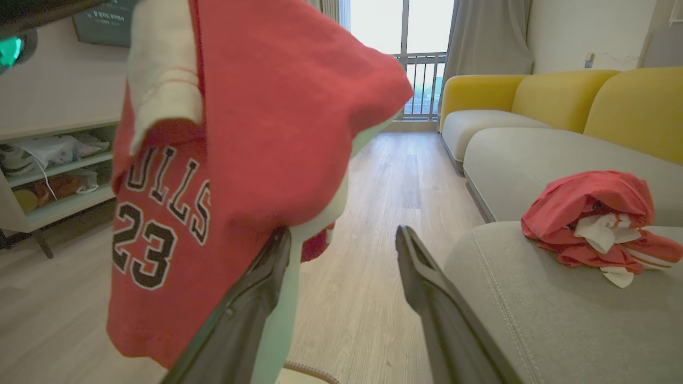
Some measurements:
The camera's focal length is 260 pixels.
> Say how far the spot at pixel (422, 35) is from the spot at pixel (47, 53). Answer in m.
approx. 3.63 meters
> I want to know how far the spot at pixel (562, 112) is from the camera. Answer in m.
approx. 1.64 meters
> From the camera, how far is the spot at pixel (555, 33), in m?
approx. 2.39 meters
